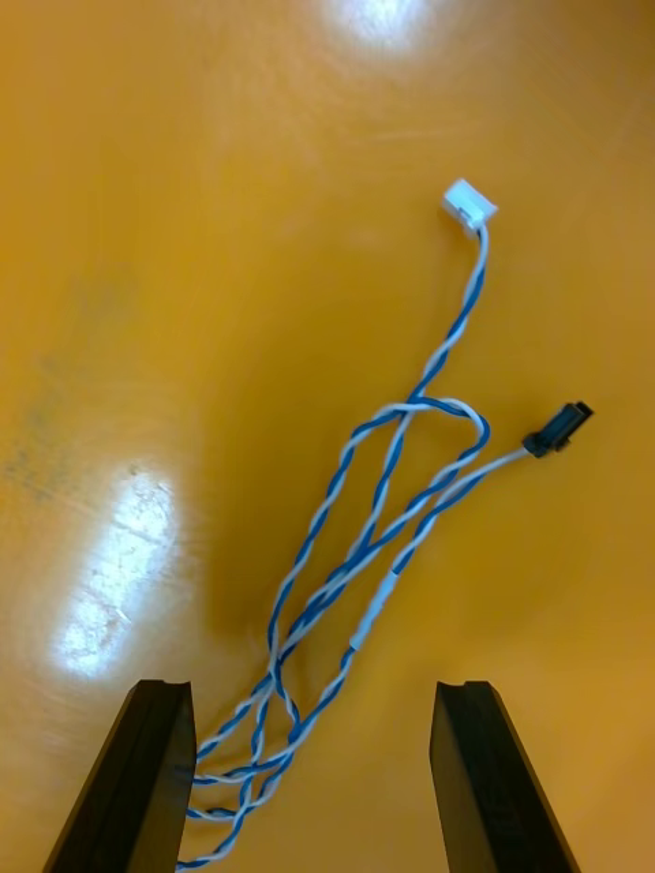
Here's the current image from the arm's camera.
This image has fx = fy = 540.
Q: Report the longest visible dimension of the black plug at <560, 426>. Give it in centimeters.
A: 1.4
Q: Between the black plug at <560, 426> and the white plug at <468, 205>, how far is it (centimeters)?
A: 4.2
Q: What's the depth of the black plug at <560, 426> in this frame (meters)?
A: 0.095
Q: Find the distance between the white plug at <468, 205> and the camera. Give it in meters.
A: 0.091
